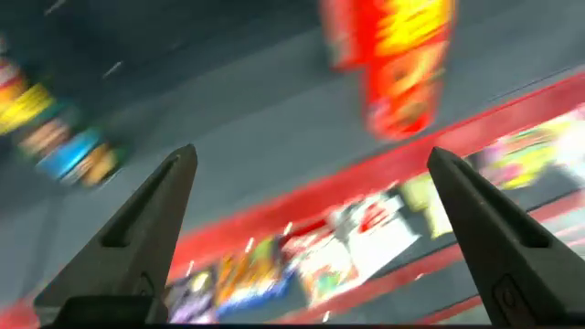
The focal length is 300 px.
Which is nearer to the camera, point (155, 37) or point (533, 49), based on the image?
point (533, 49)

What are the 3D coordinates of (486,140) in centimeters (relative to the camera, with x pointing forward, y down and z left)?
(32.7, -3.3, -21.4)

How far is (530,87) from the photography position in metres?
0.32

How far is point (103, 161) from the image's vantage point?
1.266 ft

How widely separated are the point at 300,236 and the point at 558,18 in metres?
0.56

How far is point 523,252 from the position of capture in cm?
7.7

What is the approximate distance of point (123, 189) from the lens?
0.38 meters

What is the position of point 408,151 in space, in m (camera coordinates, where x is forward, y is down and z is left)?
(0.312, -0.020, -0.121)

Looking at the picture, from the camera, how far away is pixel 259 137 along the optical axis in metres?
0.38

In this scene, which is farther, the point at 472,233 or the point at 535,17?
the point at 535,17

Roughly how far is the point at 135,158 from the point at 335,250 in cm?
43.9

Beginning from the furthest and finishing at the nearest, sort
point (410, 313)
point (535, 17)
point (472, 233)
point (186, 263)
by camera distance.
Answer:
point (410, 313)
point (535, 17)
point (186, 263)
point (472, 233)

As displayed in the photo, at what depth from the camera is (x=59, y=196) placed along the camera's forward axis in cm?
41.3

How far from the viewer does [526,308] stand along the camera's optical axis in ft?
0.24

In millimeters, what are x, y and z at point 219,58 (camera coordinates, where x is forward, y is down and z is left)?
(496, -185, 120)

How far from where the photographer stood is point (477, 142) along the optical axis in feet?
1.07

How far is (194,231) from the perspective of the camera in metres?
0.31

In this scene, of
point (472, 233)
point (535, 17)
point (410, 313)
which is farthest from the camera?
point (410, 313)

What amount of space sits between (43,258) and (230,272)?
1.280 ft

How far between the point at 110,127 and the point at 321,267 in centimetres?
48.5

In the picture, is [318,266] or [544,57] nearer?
[544,57]

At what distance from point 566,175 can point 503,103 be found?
54.3cm

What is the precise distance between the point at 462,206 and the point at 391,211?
60.9cm
